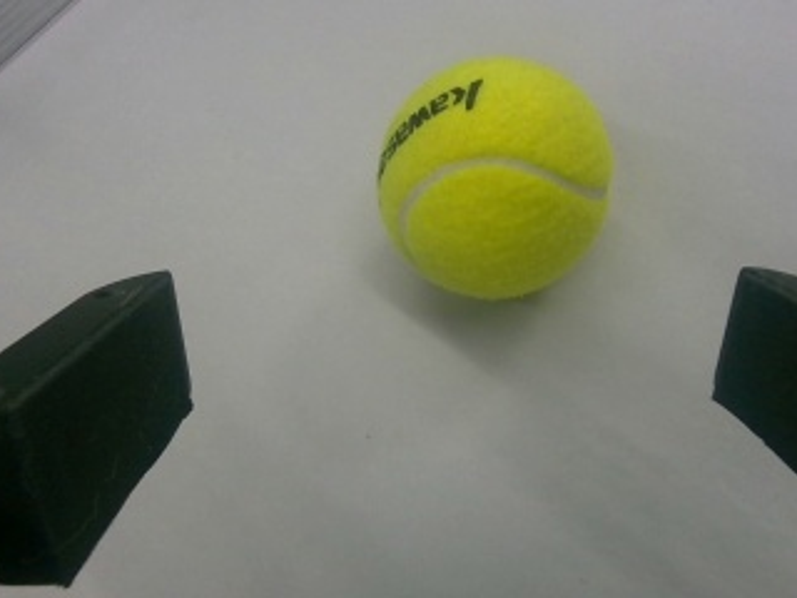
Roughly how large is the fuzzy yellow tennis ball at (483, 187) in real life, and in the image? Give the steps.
True span ~ 6.1 cm
Edges: (410, 261), (580, 92)
Apparent span = sqrt((580 - 410)**2 + (261 - 92)**2) = 240 px
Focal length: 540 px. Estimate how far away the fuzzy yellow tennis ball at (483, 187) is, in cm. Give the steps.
Depth = focal length * true span / apparent span = 540 * 6.1 / 240 = 13.7 cm
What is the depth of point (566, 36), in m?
0.215
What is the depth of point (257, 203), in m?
0.219
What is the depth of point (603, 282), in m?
0.171
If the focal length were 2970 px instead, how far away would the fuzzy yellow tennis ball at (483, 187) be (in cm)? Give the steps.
Depth = focal length * true span / apparent span = 2970 * 6.1 / 240 = 75.5 cm
